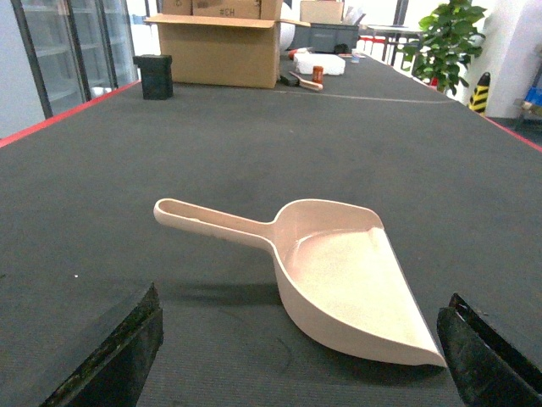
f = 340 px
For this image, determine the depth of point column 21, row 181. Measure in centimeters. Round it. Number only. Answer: 59
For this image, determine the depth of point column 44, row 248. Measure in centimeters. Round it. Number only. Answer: 43
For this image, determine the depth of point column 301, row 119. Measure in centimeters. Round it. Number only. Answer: 102
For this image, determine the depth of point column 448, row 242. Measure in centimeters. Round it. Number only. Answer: 47
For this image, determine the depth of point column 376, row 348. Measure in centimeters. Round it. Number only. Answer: 29
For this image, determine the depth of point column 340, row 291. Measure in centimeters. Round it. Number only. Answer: 38
